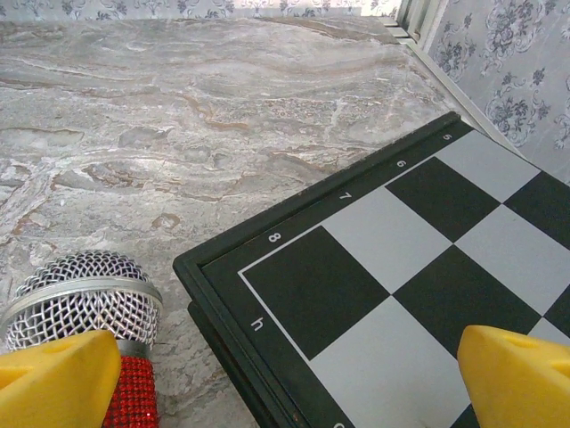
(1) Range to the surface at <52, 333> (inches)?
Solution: Approximately 4.2 inches
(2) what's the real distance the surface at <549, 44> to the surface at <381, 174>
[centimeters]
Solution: Approximately 25.0 centimeters
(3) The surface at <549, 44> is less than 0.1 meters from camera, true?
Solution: No
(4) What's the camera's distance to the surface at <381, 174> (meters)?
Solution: Approximately 0.169 meters
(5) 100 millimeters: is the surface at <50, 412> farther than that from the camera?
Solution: No
